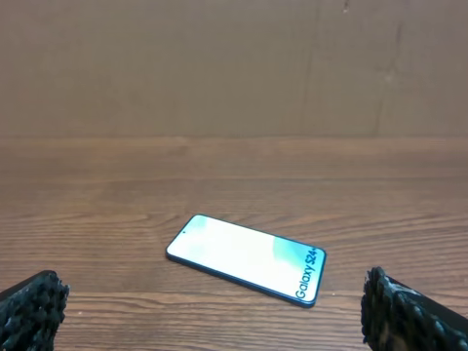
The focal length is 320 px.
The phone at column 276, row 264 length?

15.6 cm

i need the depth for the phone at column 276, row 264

31.6 cm

